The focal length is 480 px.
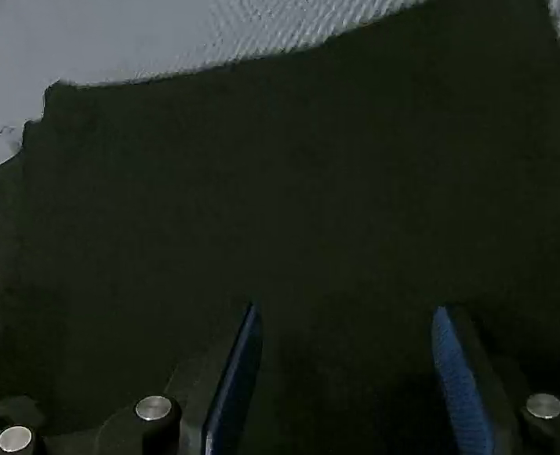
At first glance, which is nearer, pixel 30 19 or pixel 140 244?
pixel 140 244

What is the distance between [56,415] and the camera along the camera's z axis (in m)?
0.19

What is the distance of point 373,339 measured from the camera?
0.13m

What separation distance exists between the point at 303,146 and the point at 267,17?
0.08m

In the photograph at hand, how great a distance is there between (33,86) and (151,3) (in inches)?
5.16

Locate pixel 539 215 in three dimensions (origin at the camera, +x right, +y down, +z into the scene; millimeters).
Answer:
(69, -2, 117)

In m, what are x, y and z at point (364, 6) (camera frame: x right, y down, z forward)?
(0.033, -0.089, 0.179)

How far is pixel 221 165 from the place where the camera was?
7.05 inches

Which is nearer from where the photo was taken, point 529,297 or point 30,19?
point 529,297

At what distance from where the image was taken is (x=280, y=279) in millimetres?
148

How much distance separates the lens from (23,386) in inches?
8.39

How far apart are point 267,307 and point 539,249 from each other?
0.267 ft

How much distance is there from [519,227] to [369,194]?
0.04 metres

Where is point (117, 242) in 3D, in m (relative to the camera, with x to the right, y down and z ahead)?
(-0.070, 0.007, 0.200)

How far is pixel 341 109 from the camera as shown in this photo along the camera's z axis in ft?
0.53

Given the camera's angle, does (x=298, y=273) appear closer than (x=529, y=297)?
No

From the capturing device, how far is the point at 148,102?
0.706ft

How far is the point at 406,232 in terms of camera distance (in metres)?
0.13

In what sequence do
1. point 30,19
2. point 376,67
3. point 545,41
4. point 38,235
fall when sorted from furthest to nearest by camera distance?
point 30,19
point 38,235
point 376,67
point 545,41

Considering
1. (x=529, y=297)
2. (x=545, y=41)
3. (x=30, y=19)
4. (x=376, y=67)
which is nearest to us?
(x=529, y=297)

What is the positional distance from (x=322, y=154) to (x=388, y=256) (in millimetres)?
44

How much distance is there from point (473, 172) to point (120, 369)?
148mm

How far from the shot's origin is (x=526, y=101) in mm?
128
